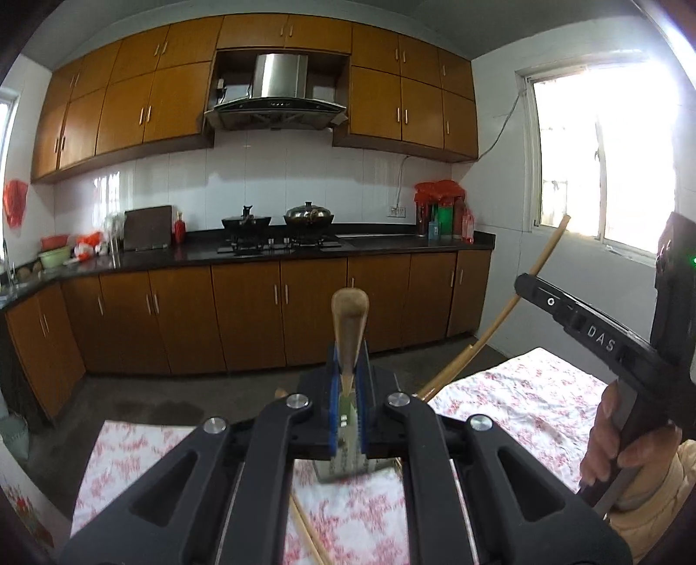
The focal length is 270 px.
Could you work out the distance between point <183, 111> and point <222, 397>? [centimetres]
169.7cm
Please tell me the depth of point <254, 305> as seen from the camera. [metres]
1.399m
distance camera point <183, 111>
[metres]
1.117m
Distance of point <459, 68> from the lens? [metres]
1.532m
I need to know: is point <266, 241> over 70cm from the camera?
yes
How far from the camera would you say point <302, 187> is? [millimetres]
1839mm
